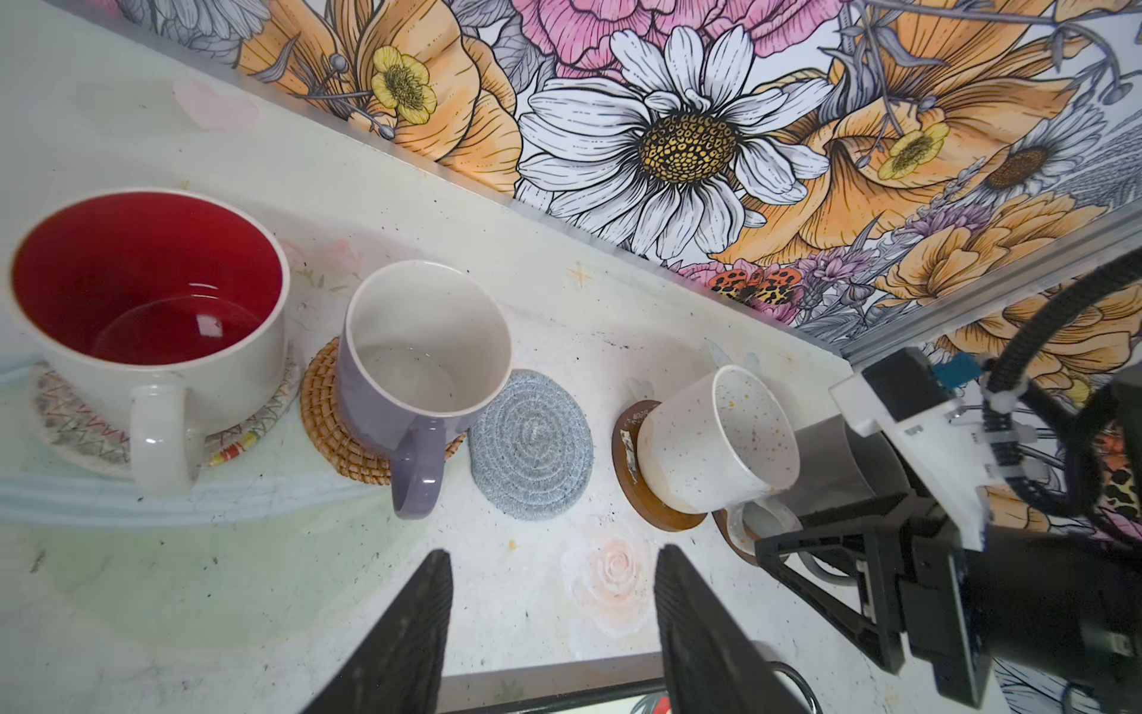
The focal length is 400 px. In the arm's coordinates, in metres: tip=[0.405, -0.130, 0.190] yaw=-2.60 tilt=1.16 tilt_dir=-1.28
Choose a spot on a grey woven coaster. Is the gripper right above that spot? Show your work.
Grey woven coaster: pixel (529, 437)
Going straight down, the gripper lands at: (391, 625)
Gap right in the image ~ 0.075 m
Gap up in the image ~ 0.113 m
Image right, in the arm's axes = (cos(yaw), sin(yaw)) = (cos(-2.60), sin(-2.60)) = (-0.857, -0.516)
Image up, in the arm's axes = (-sin(yaw), cos(yaw)) = (0.516, -0.857)
Move = gap right * image right + gap up * image up = 0.075 * (-0.857, -0.516) + 0.113 * (0.516, -0.857) = (-0.006, -0.136) m
Goal = tip + move = (0.405, -0.130) + (-0.006, -0.136) = (0.399, -0.266) m
Distance to move = sqrt((-0.006)**2 + (-0.136)**2) = 0.136 m
Lined up (within 0.02 m)? 0.136 >= 0.02, so no
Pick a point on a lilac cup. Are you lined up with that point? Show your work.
Lilac cup: pixel (454, 335)
Going straight down, the gripper lands at: (391, 625)
Gap right in the image ~ -0.004 m
Gap up in the image ~ 0.146 m
Image right, in the arm's axes = (cos(yaw), sin(yaw)) = (cos(-2.60), sin(-2.60)) = (-0.857, -0.516)
Image up, in the arm's axes = (-sin(yaw), cos(yaw)) = (0.516, -0.857)
Move = gap right * image right + gap up * image up = -0.004 * (-0.857, -0.516) + 0.146 * (0.516, -0.857) = (0.079, -0.123) m
Goal = tip + move = (0.405, -0.130) + (0.079, -0.123) = (0.484, -0.253) m
Distance to move = sqrt(0.079**2 + (-0.123)**2) = 0.146 m
Lined up (within 0.02 m)? 0.146 >= 0.02, so no
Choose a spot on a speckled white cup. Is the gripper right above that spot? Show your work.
Speckled white cup: pixel (719, 457)
Going straight down, the gripper lands at: (391, 625)
Gap right in the image ~ 0.176 m
Gap up in the image ~ 0.087 m
Image right, in the arm's axes = (cos(yaw), sin(yaw)) = (cos(-2.60), sin(-2.60)) = (-0.857, -0.516)
Image up, in the arm's axes = (-sin(yaw), cos(yaw)) = (0.516, -0.857)
Move = gap right * image right + gap up * image up = 0.176 * (-0.857, -0.516) + 0.087 * (0.516, -0.857) = (-0.106, -0.165) m
Goal = tip + move = (0.405, -0.130) + (-0.106, -0.165) = (0.299, -0.295) m
Distance to move = sqrt((-0.106)**2 + (-0.165)**2) = 0.196 m
Lined up (within 0.02 m)? 0.196 >= 0.02, so no
